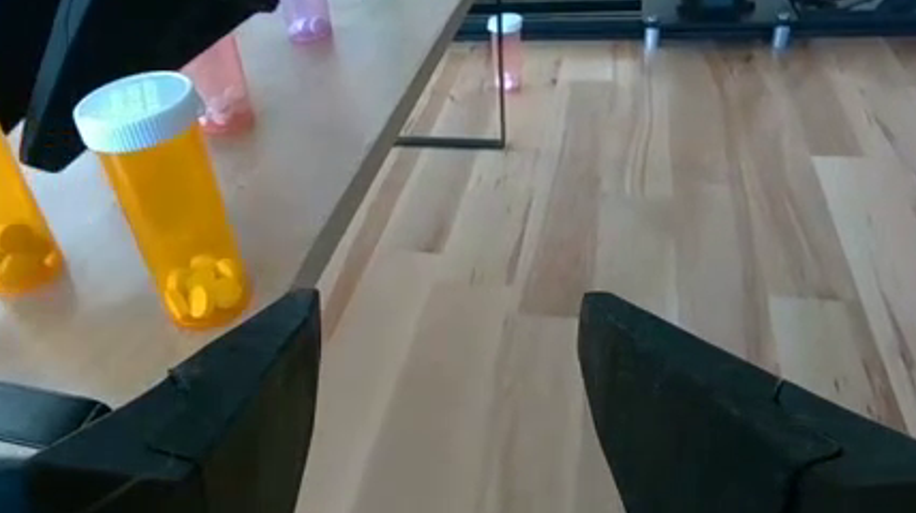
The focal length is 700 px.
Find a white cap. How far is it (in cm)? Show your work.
Pixel: (142, 110)
Opposite edges: (80, 131), (196, 92)
Size in the image = sqrt((196 - 80)^2 + (131 - 92)^2) = 122 px
Physical size: about 2.7 cm
Distance from the camera = focal length * physical size / size in the image = 700 * 2.7 / 122 = 15.5 cm
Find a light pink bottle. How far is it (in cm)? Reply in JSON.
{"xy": [512, 24], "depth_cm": 56.7}
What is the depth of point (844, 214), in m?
0.41
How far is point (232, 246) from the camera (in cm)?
18.6
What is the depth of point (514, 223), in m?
0.45
